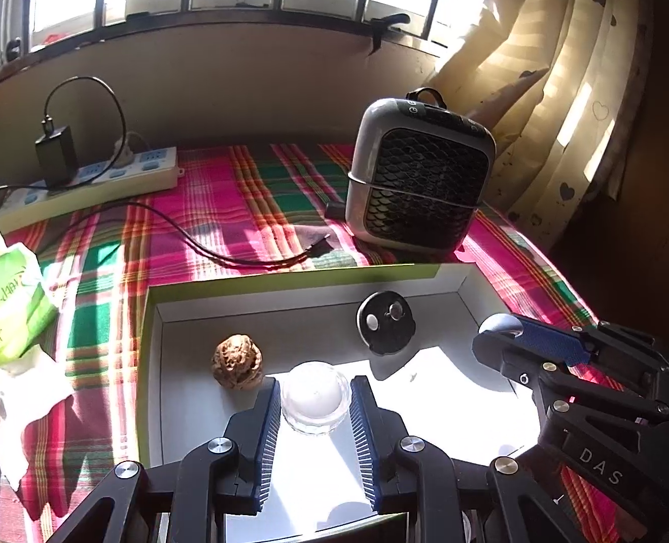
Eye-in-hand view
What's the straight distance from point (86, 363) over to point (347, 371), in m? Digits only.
0.170
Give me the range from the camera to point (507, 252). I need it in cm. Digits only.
34.2
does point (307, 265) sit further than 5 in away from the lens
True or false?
true
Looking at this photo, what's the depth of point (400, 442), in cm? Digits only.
7.3
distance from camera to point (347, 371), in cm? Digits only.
18.4
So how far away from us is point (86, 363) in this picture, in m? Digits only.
0.147
